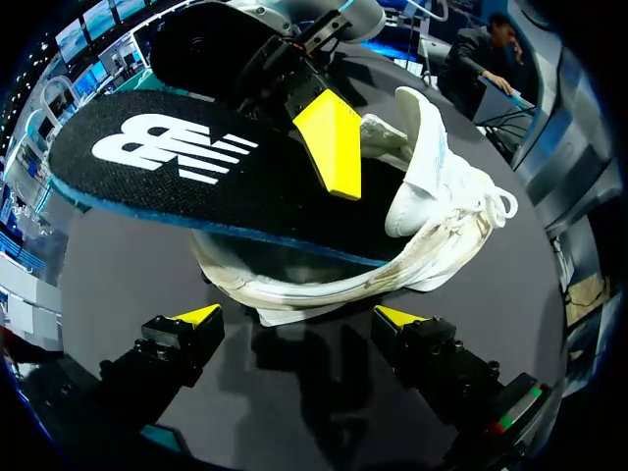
> Which has the larger distance to the camera, the spot at [196, 289] or the spot at [281, 392]?
spot at [196, 289]
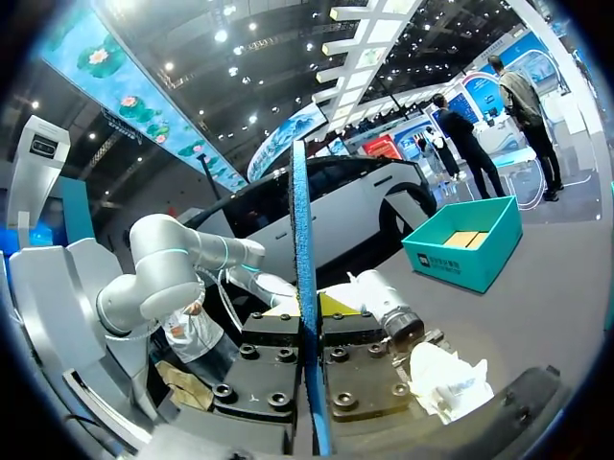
> Which has the larger distance to the camera, the spot at [386, 252] or the spot at [193, 132]?
spot at [193, 132]
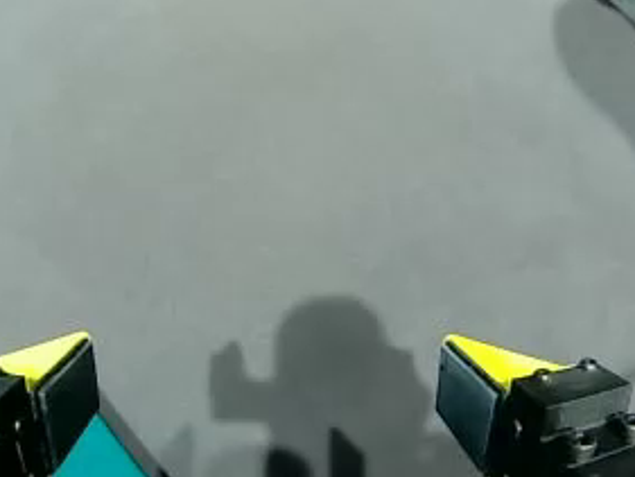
> Which has the larger distance to the camera, the spot at [351, 21] or the spot at [73, 254]?
spot at [351, 21]
